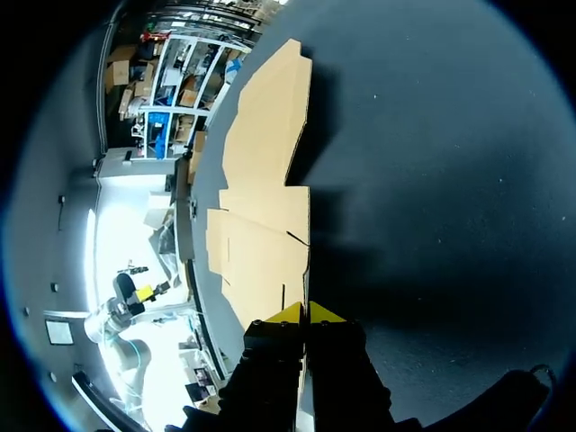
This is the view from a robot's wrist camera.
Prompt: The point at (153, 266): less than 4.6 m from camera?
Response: Yes.

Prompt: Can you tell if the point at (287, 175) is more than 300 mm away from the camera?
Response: No.

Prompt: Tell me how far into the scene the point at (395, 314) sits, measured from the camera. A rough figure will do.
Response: Approximately 10 cm.

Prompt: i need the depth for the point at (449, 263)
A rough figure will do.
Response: Looks like 8 cm.

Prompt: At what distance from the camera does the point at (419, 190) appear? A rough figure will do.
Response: Approximately 9 cm.

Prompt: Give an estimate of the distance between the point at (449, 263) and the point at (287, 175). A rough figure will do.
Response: ~14 cm

